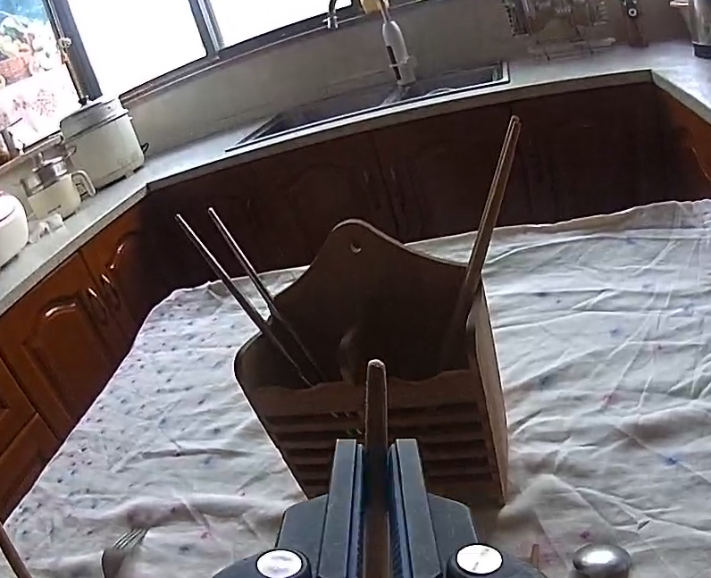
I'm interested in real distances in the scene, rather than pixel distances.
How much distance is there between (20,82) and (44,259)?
3.818 feet

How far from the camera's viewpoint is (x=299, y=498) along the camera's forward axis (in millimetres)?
393

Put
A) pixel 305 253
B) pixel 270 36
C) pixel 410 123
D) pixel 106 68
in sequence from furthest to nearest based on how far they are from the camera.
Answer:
1. pixel 106 68
2. pixel 270 36
3. pixel 305 253
4. pixel 410 123

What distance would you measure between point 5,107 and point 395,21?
59.51 inches

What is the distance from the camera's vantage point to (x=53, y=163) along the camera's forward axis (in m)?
1.515

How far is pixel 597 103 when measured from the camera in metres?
1.135

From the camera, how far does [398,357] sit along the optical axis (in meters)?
0.332

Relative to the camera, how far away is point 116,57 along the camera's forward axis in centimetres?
215.4

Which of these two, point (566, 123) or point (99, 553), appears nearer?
point (99, 553)

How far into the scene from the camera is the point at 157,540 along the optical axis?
388mm

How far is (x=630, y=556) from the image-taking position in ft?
0.865

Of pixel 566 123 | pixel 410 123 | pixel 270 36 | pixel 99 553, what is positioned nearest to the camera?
pixel 99 553

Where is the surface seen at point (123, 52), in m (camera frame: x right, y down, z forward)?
(-1.030, -1.058, 2.133)

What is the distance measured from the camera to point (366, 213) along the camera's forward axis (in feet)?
4.761

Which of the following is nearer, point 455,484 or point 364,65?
point 455,484

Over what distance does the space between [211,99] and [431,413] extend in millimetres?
1972

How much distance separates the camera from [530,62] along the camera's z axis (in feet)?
4.775

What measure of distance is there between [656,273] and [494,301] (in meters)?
0.170

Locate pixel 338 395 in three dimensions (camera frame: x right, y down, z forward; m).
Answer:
(-0.010, 0.061, 0.312)

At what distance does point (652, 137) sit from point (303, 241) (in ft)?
3.171

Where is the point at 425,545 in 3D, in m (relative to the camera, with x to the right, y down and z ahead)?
(0.011, 0.040, 0.080)

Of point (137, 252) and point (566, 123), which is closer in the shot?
point (566, 123)

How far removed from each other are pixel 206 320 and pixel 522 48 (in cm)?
139.4
